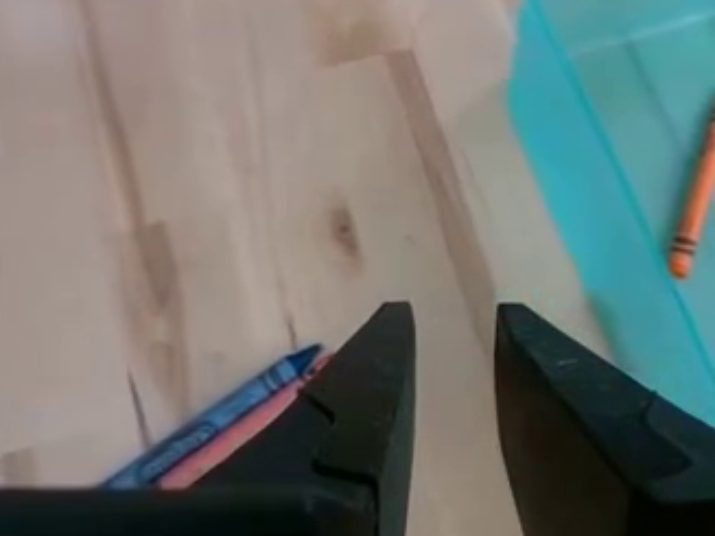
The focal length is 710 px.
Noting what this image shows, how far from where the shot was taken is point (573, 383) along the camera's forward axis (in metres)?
0.08

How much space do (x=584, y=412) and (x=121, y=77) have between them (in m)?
0.24

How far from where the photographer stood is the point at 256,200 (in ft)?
0.86

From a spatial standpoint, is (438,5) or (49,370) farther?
(438,5)

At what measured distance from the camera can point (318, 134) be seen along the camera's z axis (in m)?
0.27

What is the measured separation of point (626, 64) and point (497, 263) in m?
0.11

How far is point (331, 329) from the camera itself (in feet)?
0.83

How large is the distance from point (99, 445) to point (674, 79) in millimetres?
261

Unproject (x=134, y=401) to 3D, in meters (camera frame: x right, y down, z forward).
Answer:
(-0.073, 0.044, 0.242)

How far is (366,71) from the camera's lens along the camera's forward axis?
0.28m

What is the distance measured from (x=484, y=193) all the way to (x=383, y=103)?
0.05 m

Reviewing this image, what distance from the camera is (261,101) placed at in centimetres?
27.2

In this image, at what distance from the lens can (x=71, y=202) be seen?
25.6 cm

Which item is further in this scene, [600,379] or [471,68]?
[471,68]

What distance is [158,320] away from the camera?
0.819 feet

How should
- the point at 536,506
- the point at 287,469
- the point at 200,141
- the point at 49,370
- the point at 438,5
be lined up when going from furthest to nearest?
1. the point at 438,5
2. the point at 200,141
3. the point at 49,370
4. the point at 536,506
5. the point at 287,469

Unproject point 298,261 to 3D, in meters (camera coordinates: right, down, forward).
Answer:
(-0.021, -0.003, 0.258)

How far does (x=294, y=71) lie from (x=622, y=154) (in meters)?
0.14

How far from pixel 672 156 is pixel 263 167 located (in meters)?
0.16

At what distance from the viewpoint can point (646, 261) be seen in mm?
206

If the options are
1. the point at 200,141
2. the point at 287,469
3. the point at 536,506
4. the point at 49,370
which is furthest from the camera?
the point at 200,141

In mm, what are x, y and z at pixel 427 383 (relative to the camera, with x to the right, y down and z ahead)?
(25, 40, 252)

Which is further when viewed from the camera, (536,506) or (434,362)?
(434,362)
